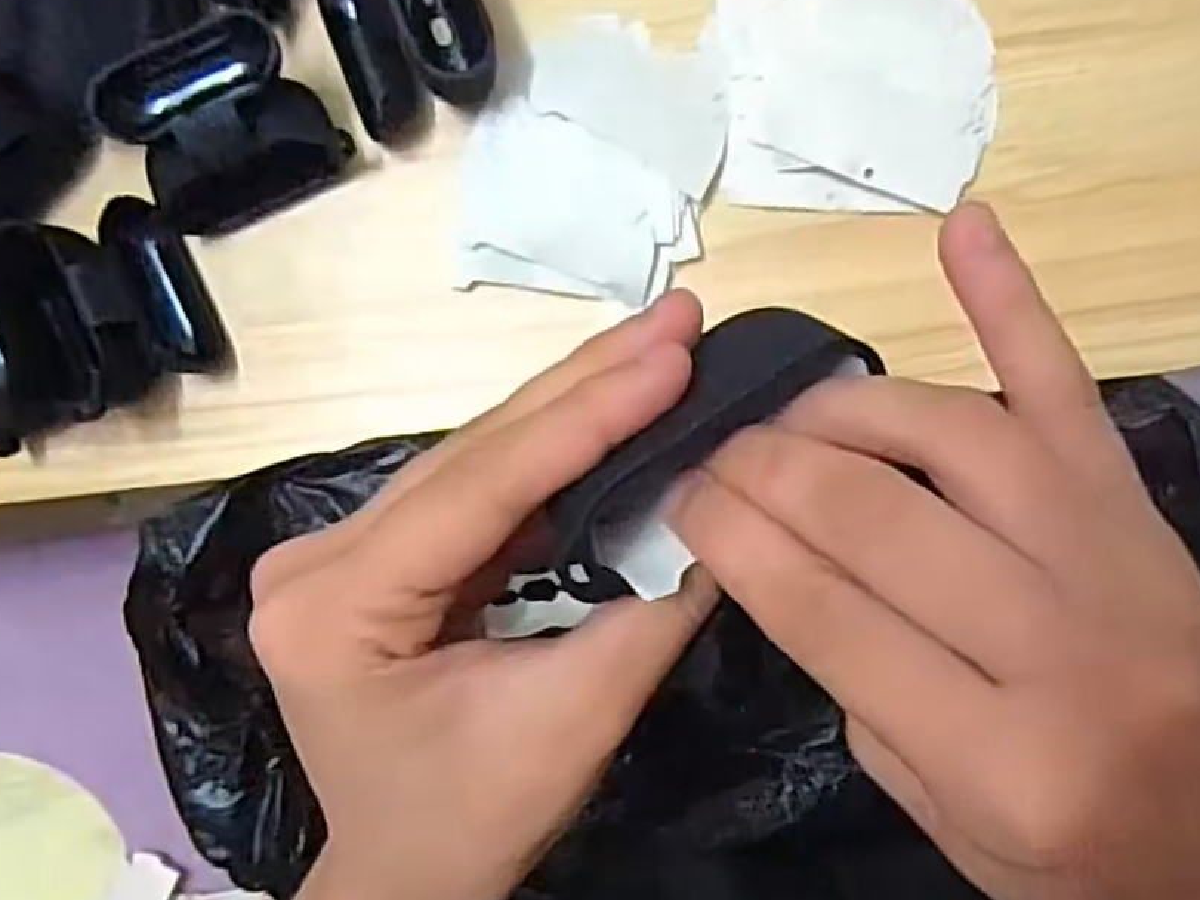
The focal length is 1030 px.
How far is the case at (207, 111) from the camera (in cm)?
34.6
